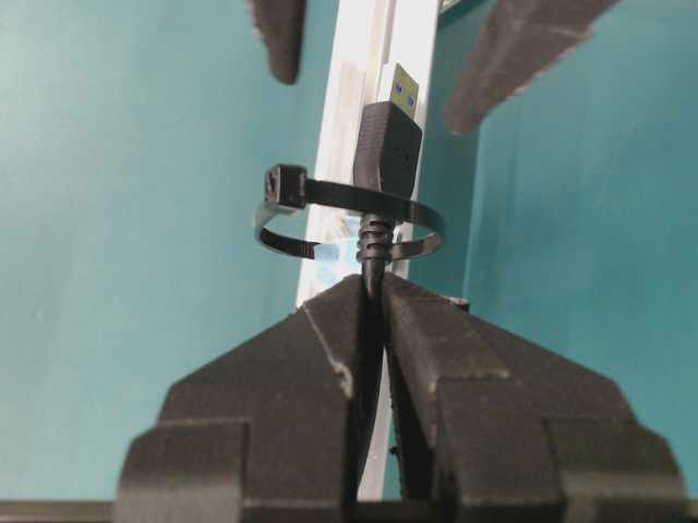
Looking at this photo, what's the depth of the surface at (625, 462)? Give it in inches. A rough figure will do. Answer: 3 inches
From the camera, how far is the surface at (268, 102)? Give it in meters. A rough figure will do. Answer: 0.23 meters
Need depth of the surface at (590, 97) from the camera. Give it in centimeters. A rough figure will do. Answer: 23 centimeters
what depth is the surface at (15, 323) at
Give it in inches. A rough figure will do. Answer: 8 inches
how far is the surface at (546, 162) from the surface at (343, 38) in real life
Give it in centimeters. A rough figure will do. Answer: 8 centimeters
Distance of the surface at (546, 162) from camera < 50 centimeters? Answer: yes
